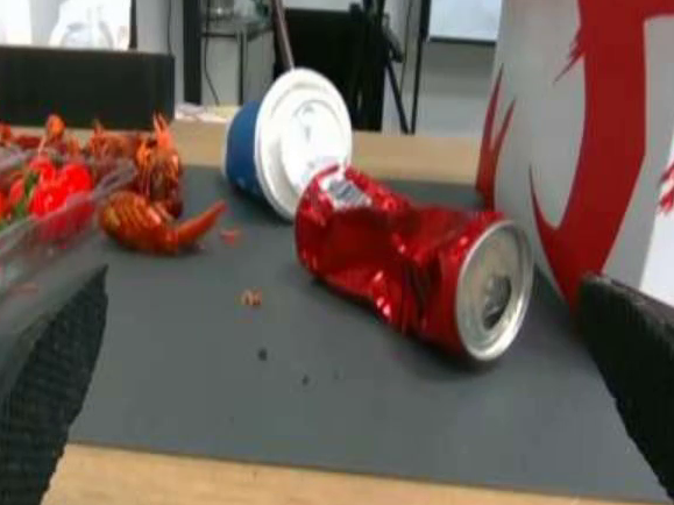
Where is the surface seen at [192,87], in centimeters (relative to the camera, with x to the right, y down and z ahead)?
(-39.5, -33.7, 152.2)

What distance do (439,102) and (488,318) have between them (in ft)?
8.716

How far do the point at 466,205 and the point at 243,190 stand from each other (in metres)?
0.203

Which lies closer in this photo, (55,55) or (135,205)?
(135,205)

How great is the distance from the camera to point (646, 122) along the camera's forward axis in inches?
11.08

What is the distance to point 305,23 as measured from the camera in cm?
272.4

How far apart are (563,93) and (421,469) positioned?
0.726ft

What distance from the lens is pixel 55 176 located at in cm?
42.4

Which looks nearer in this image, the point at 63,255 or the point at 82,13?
the point at 63,255

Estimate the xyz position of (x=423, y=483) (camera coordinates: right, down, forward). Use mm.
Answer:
(33, 67, 220)

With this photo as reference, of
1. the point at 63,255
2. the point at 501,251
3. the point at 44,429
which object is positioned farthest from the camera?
the point at 63,255

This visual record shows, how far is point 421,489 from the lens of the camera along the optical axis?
0.714 feet

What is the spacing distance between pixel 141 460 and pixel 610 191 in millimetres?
255

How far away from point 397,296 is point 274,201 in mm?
169

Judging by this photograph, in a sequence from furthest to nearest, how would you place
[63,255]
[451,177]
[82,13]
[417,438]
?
[82,13], [451,177], [63,255], [417,438]

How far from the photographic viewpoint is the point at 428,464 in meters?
0.229

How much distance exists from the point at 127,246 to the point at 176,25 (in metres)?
1.136

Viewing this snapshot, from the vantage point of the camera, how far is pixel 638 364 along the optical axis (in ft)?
0.346

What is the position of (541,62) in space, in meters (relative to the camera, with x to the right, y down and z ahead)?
(0.138, -0.097, 0.394)

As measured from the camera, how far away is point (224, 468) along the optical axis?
0.219m

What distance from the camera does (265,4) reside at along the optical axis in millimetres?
2605

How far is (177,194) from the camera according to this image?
0.477 m

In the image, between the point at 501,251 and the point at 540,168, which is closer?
the point at 501,251
